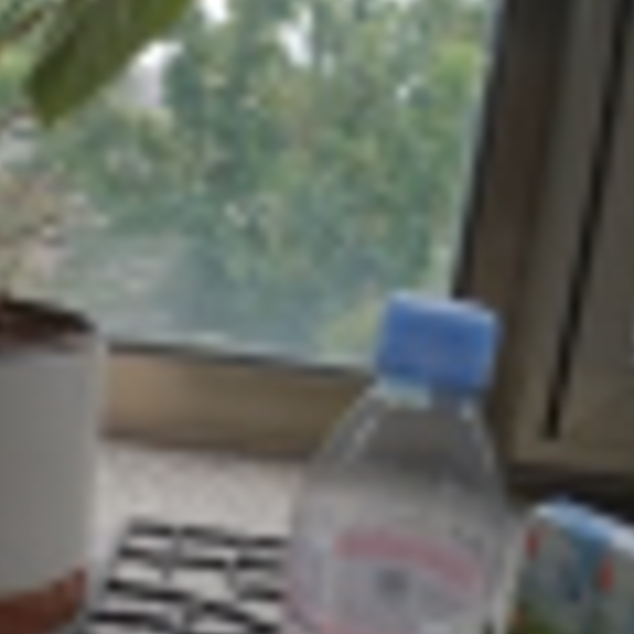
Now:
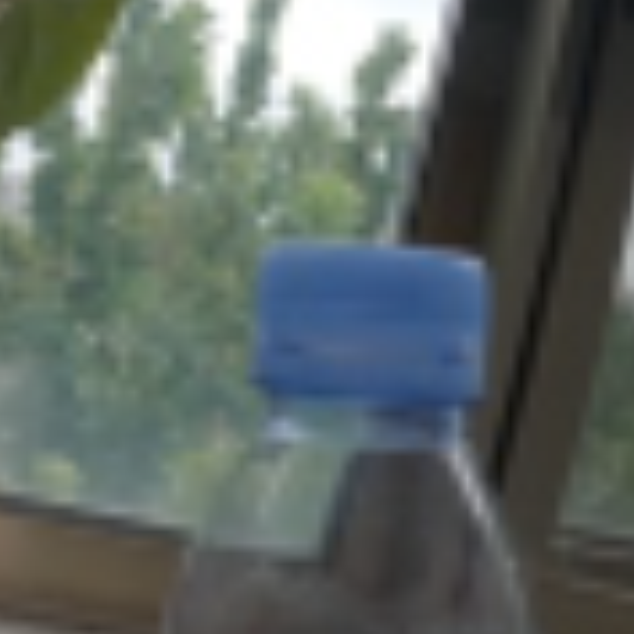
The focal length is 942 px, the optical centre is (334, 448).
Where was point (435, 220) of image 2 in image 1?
[510, 94]
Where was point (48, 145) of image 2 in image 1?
[177, 39]
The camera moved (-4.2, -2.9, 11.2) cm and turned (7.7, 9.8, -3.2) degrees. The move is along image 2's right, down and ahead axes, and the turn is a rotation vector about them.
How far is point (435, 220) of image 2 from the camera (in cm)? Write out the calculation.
In image 1: (510, 94)
Lens distortion: too large to triangulate
Depth by eye ≈ 69.5 cm
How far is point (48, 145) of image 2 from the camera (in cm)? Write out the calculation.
In image 1: (177, 39)
Lens distortion: too large to triangulate
Depth by eye ≈ 65.1 cm
